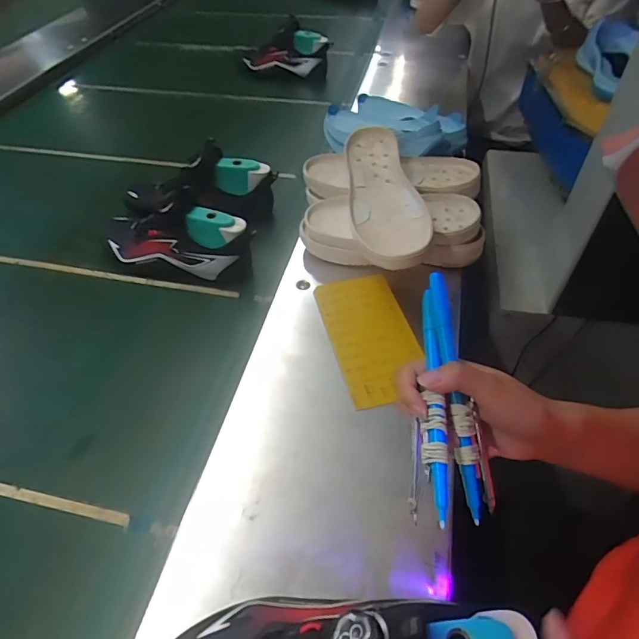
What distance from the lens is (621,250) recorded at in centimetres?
54.0

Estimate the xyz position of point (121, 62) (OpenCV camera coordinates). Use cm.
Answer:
(-56.8, -73.7, 130.9)

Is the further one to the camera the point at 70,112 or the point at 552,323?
the point at 70,112

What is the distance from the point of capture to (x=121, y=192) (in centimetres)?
74.4

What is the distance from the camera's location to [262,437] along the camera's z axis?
46.0 cm

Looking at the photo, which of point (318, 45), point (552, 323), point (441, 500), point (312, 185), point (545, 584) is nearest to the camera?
point (441, 500)

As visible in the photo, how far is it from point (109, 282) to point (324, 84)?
727mm

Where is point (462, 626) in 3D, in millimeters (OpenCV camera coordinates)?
(85, 183, 272)

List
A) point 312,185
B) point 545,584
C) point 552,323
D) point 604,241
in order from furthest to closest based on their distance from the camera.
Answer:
point 312,185 > point 552,323 > point 604,241 > point 545,584

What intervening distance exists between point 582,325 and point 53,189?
880 millimetres

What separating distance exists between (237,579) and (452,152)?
67.4 centimetres

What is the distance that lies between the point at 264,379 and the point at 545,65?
715mm

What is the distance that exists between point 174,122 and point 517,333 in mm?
940

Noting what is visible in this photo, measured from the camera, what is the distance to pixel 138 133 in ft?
4.354

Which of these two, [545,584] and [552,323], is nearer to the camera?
[545,584]

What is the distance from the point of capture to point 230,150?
1162mm

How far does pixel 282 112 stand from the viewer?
1.031 metres

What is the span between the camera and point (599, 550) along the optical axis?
0.471m

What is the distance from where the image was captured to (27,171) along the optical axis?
83.9 cm

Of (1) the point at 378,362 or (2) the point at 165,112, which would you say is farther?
(2) the point at 165,112

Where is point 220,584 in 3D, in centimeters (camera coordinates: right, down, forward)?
(-8.2, 21.8, 37.5)

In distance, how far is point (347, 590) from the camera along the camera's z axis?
0.378 meters

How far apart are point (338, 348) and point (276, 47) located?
2.720 feet
